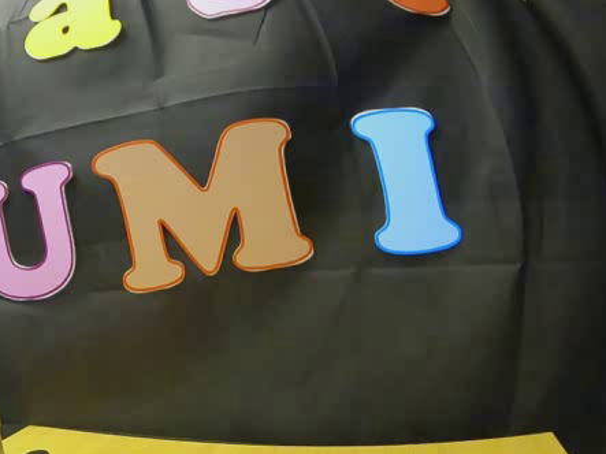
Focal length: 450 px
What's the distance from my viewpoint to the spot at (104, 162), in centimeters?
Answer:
About 80.7 centimeters
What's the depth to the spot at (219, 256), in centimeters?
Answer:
About 78.2 centimeters
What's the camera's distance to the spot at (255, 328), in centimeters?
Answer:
About 76.9 centimeters
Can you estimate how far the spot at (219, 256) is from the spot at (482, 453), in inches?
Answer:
About 23.8 inches
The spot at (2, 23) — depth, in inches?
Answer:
About 34.9 inches
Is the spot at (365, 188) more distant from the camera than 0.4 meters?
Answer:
Yes
